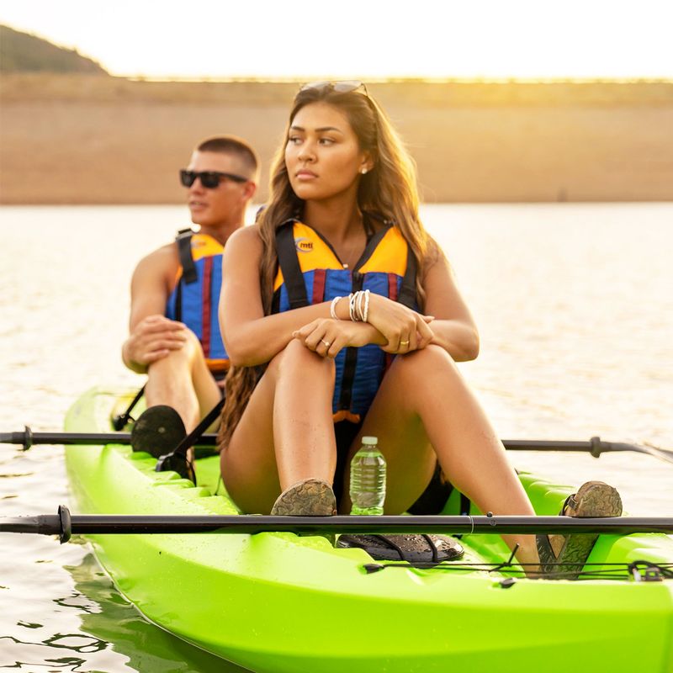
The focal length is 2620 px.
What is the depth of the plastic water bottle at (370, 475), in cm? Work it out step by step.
Edge pixels: (367, 436), (367, 515)
Actual size ≈ 22.3 cm
Apparent size = 515 − 436 = 79 px
Depth = focal length × actual size ÷ apparent size = 2620 × 22.3 ÷ 79 = 739.6 cm
